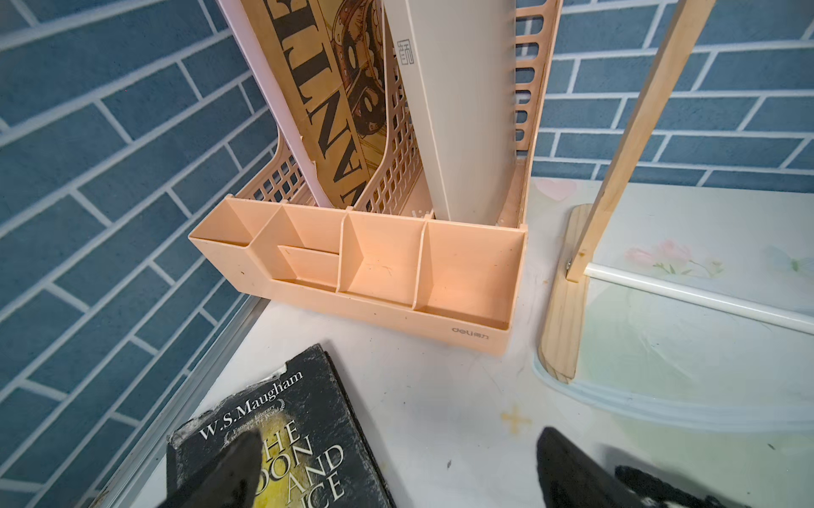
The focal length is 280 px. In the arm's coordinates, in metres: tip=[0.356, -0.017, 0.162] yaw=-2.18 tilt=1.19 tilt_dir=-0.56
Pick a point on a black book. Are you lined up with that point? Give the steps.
Black book: pixel (318, 466)
Where the gripper would land if lowered straight down: (421, 491)
Gap right in the picture ≈ -0.081 m
Gap up in the picture ≈ 0.016 m
Picture right, in the arm's axes = (cos(yaw), sin(yaw)) = (cos(-2.18), sin(-2.18)) = (-0.572, -0.820)
Picture up, in the arm's axes = (-sin(yaw), cos(yaw)) = (0.820, -0.572)
Move = gap right × picture right + gap up × picture up = -0.081 × (-0.572, -0.820) + 0.016 × (0.820, -0.572) = (0.059, 0.057) m
New position = tip + move = (0.356, -0.017) + (0.059, 0.057) = (0.415, 0.040) m
Distance to move = √(0.059² + 0.057²) = 0.082 m
Lined up (within 0.02 m)? 0.082 ≥ 0.02, so no
